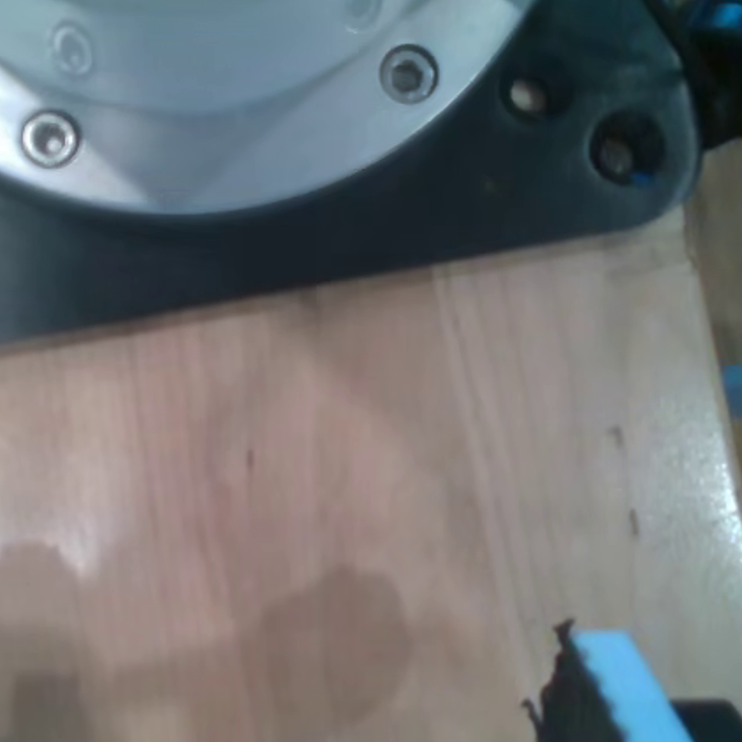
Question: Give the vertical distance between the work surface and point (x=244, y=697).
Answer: 0.0 centimetres

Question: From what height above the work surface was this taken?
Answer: 17.3 centimetres

